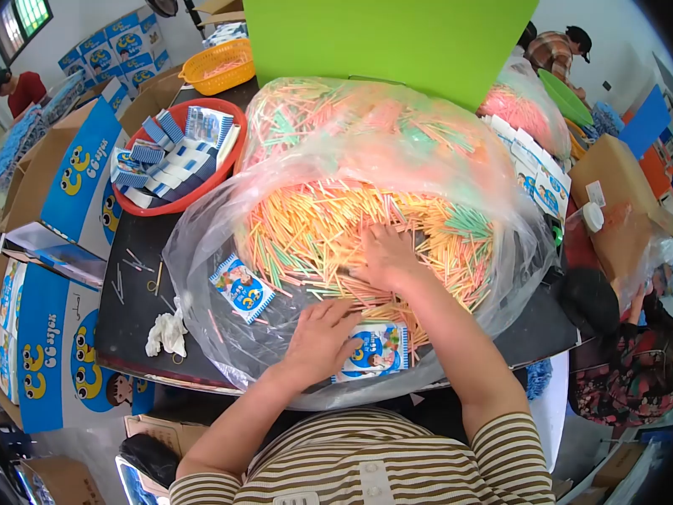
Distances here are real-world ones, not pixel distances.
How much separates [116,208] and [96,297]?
0.20 m

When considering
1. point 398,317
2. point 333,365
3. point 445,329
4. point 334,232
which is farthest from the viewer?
point 334,232

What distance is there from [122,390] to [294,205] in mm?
575

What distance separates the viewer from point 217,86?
54.7cm

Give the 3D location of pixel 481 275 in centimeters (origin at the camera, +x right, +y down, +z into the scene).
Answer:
(26.7, 4.3, 42.7)

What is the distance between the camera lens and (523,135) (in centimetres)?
56.7

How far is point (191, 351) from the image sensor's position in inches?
14.07

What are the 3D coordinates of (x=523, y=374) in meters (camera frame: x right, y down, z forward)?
(0.410, 0.263, 0.411)

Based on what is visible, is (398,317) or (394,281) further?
(398,317)

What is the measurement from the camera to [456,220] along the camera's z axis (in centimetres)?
44.9

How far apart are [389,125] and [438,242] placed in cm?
22.9

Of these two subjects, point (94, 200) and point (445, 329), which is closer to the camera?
point (445, 329)

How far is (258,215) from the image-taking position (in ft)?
1.39

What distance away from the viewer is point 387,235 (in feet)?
1.33

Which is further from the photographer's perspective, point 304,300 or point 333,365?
point 304,300

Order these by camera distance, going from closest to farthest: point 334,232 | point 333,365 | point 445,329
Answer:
point 445,329, point 333,365, point 334,232

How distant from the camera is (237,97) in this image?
0.58 metres

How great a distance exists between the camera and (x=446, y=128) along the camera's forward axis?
0.43 m

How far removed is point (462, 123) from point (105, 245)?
78.3 centimetres

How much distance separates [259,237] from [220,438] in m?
0.32

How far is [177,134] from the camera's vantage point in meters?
0.40

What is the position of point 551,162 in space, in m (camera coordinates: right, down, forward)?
(0.648, -0.265, 0.545)

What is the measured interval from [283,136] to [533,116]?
725mm
